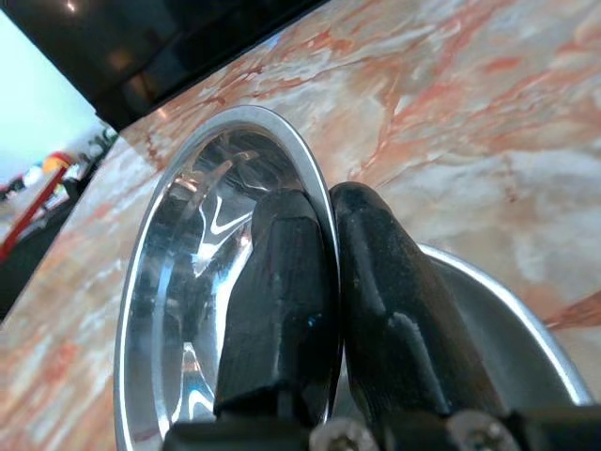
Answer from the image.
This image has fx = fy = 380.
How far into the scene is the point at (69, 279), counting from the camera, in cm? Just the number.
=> 48
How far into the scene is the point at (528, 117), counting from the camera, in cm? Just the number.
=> 25
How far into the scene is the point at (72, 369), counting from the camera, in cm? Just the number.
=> 33
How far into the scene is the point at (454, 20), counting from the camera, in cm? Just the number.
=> 39
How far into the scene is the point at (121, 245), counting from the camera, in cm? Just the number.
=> 44
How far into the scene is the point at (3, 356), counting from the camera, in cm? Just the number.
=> 44
